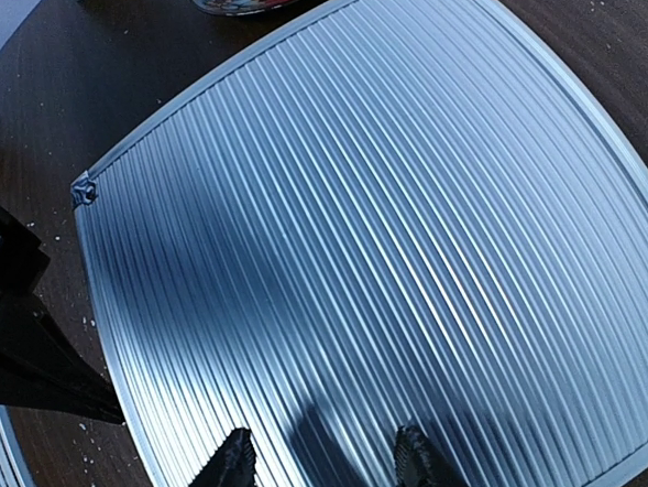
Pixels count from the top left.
Measured from the camera, the silver briefcase located at (381, 237) is 0.105 metres away.
Seen from the camera, the point at (530, 386) lies at a depth of 0.085 metres.
The point at (23, 72) appears at a camera distance of 0.338 metres.
